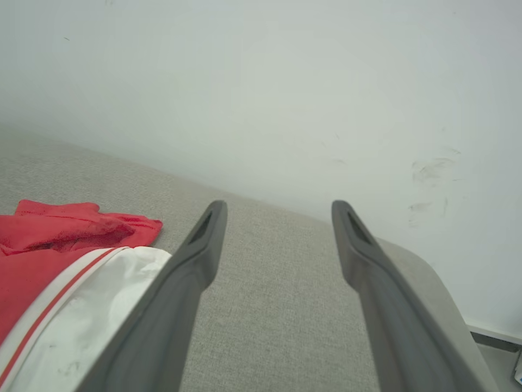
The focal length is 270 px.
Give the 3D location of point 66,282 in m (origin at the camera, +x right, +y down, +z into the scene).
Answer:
(-0.156, 0.069, 0.217)

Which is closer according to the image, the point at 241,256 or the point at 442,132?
the point at 241,256

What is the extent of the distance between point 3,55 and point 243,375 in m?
0.87

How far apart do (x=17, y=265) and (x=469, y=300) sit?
3.029 feet

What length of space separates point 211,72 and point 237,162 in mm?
198

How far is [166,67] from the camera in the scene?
56.0cm

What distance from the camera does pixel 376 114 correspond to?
0.52m

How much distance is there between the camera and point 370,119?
20.68 inches

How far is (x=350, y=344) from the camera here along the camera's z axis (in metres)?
0.28

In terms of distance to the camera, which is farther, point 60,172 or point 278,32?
point 278,32

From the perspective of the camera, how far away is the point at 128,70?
0.58 m

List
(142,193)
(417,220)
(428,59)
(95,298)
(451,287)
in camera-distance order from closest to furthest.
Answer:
(95,298) → (142,193) → (428,59) → (417,220) → (451,287)

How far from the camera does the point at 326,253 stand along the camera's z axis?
394 mm

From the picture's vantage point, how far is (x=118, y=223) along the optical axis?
0.30 metres

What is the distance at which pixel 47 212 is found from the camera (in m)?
0.30

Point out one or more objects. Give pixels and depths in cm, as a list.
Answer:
- grey fabric-covered tabletop (278, 337): 26.6 cm

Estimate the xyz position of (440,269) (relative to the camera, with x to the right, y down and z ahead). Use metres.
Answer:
(0.461, 0.189, 0.648)

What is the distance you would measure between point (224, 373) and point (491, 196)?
0.64m
